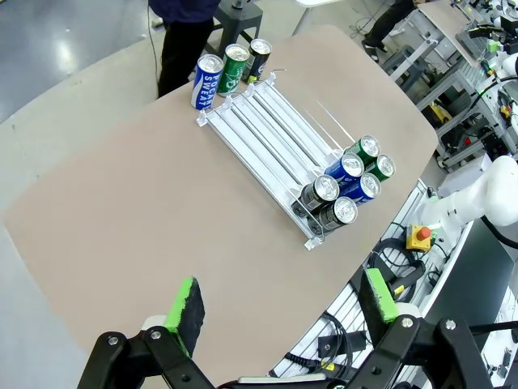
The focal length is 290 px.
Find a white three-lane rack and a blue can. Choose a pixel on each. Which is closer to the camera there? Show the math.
White three-lane rack: pixel (261, 127), depth ≈ 67.4 cm
Blue can: pixel (346, 170), depth ≈ 54.0 cm
Depths: 54.0 < 67.4
Closer: blue can
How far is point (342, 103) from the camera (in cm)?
79.6
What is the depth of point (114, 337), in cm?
9.5
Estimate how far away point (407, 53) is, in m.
2.090
